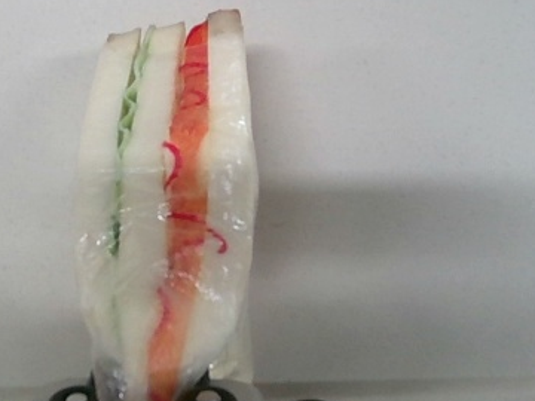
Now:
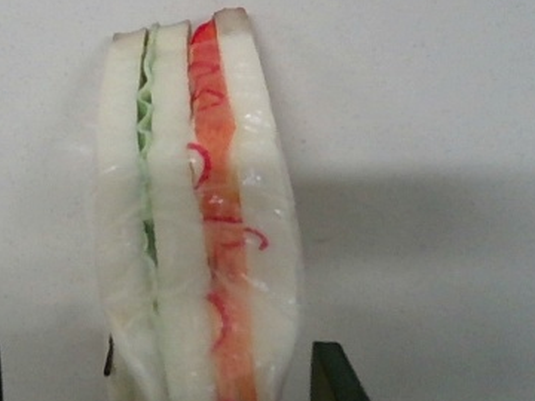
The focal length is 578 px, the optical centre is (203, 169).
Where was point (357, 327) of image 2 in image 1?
[305, 299]
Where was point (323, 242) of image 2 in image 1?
[278, 226]
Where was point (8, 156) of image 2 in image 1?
[11, 146]
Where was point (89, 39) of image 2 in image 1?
[85, 48]
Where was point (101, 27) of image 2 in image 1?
[96, 38]
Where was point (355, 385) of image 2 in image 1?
on the gripper
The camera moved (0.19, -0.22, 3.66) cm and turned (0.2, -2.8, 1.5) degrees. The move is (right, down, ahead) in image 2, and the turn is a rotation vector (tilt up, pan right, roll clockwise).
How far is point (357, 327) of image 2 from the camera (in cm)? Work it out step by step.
Same point in image 1: (305, 299)
Lens distortion: small
With the camera's turn undone = (305, 299) rotated by (-0.2, 2.8, -1.5) degrees = (338, 299)
Parallax in y = 299 - 327 = -28 px
Pixels from centre = 299 - 169 = 130 px
Depth = (focal length * move down - pixels from centre * move ahead) / parallax = (578 * (-0.22) - 130 * 3.66) / (-28) = (-127.16 - 475.8) / (-28) = -602.96 / (-28) = 21.5 cm
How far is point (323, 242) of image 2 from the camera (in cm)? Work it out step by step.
Same point in image 1: (278, 226)
Lens distortion: small
With the camera's turn undone = (278, 226) rotated by (-0.2, 2.8, -1.5) degrees = (308, 226)
Parallax in y = 226 - 242 = -16 px
Pixels from centre = 226 - 169 = 57 px
Depth = (focal length * move down - pixels from centre * move ahead) / parallax = (578 * (-0.22) - 57 * 3.66) / (-16) = (-127.16 - 208.62) / (-16) = -335.78 / (-16) = 21.0 cm
